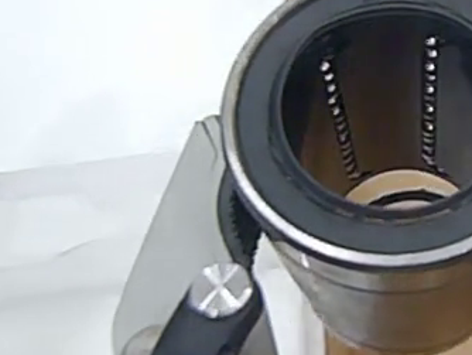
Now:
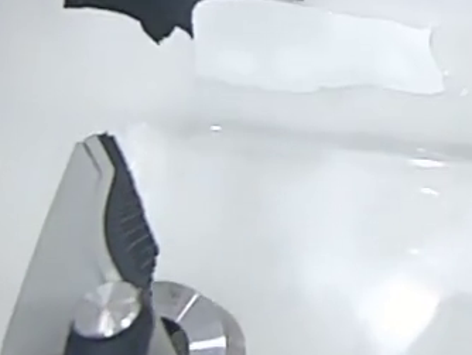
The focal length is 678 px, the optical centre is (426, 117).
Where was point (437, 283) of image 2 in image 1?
out of view
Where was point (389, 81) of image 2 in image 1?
[97, 235]
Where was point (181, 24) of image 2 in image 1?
out of view
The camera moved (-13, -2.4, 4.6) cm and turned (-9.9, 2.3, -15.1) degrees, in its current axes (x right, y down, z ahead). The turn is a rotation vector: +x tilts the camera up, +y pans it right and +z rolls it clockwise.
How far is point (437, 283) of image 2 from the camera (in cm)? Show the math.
Match in image 1: out of view, so can't triangulate
Depth ≈ 24.8 cm
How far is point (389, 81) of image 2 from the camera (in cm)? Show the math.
Match in image 1: (97, 235)
Lens distortion: small
Without the rotation = (97, 235) rotated by (9.9, -2.3, 15.1) degrees = (60, 25)
Disparity in x = 60 - 389 = -329 px
Pixels from centre = 60 - 426 = -366 px
Depth = (focal length · move right - pixels from centre · move ahead) / disparity = (678 · (-13) - (-366) · 4.6) / (-329) = (-8814 - (-1683.6)) / (-329) = -7130.4 / (-329) = 21.7 cm
